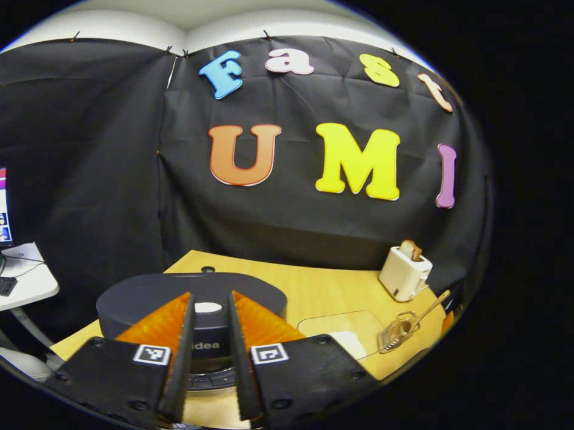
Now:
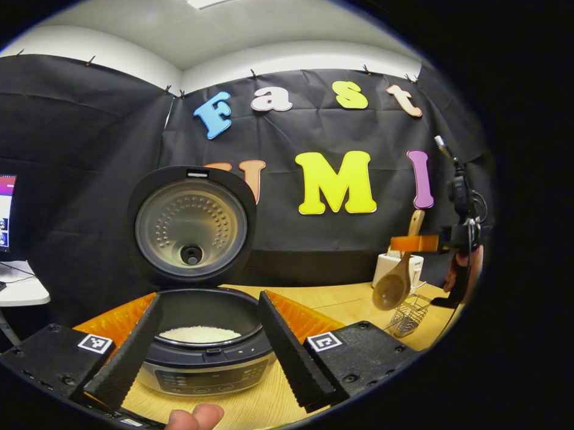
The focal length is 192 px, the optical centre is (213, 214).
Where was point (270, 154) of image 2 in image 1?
[287, 119]
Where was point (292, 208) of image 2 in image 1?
[308, 182]
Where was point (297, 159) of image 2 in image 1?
[318, 129]
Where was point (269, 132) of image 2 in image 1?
[286, 95]
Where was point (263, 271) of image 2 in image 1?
[272, 247]
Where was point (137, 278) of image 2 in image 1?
[145, 249]
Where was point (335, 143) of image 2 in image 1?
[362, 117]
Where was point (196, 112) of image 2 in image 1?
[202, 71]
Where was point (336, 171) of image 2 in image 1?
[361, 148]
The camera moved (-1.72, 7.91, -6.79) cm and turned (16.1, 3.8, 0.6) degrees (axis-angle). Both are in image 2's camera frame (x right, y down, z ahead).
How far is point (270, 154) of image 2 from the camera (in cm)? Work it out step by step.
In image 1: (287, 119)
Lens distortion: too large to triangulate
Depth ≈ 77.6 cm
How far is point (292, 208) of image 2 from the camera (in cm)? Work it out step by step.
In image 1: (308, 182)
Lens distortion: too large to triangulate
Depth ≈ 71.3 cm
